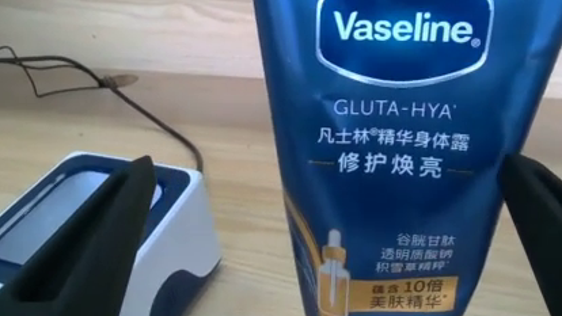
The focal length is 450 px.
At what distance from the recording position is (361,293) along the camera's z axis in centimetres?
13.1

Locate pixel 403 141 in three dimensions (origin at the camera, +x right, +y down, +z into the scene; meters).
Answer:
(0.029, -0.004, 0.104)

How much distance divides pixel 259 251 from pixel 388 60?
8.37 inches

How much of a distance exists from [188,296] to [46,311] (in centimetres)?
17.2

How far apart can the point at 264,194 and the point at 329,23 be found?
257 mm

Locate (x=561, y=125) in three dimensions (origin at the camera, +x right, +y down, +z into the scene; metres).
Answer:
(0.253, -0.029, 0.390)

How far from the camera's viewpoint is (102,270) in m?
0.085

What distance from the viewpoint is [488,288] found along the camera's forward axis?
244 millimetres

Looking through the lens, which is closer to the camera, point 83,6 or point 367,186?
point 367,186

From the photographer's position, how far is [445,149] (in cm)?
10.4

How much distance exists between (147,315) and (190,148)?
0.730ft

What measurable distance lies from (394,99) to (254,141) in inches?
12.39

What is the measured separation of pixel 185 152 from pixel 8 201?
0.473 ft

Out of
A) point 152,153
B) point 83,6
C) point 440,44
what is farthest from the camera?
point 83,6

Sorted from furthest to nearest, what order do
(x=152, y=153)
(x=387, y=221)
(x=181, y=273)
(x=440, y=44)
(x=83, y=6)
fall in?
(x=83, y=6) → (x=152, y=153) → (x=181, y=273) → (x=387, y=221) → (x=440, y=44)

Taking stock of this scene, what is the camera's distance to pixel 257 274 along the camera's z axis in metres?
0.269

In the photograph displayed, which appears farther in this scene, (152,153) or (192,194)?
(152,153)

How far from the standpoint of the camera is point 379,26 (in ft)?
0.295

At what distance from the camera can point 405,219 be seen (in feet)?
0.373

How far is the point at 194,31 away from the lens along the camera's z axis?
1.763 feet

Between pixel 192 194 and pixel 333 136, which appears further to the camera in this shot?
pixel 192 194

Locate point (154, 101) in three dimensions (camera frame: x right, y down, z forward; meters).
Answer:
(-0.142, -0.063, 0.508)

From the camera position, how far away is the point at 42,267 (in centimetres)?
8.0
